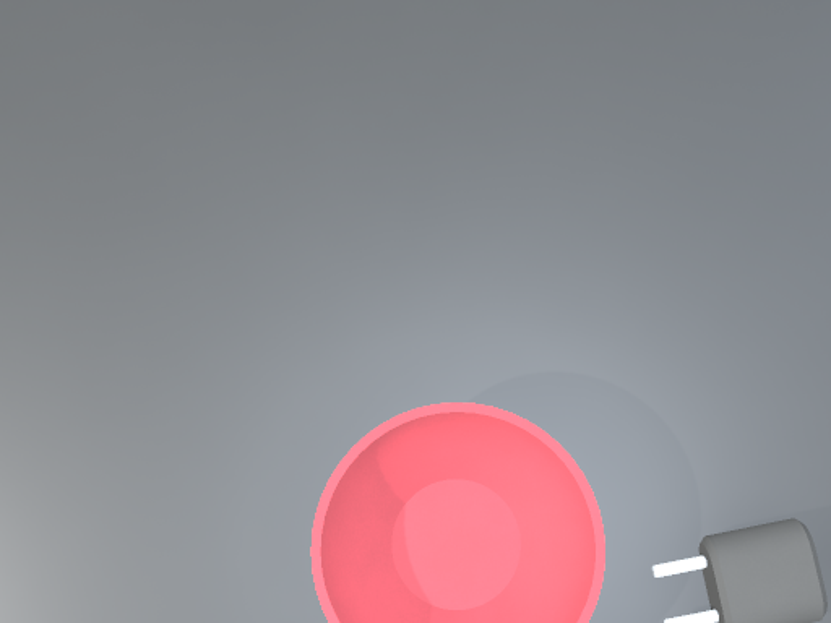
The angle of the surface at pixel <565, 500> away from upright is 37°.
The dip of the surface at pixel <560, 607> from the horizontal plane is 52°.
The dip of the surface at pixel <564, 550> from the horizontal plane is 48°.
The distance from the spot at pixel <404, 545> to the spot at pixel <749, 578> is 12.0 cm.
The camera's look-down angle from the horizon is 83°.
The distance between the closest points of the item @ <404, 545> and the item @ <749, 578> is 2.7 cm.
